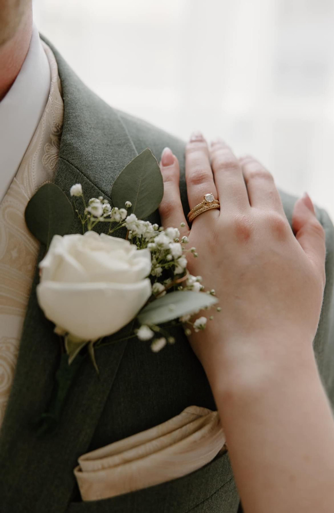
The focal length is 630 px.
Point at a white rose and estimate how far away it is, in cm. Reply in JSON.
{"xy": [93, 283], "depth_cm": 29.6}
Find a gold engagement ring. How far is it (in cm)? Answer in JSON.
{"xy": [203, 206], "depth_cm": 41.5}
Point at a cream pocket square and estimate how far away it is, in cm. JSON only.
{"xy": [151, 455], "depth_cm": 35.6}
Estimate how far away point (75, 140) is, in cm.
41.6
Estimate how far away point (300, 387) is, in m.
0.35
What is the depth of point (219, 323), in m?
0.38
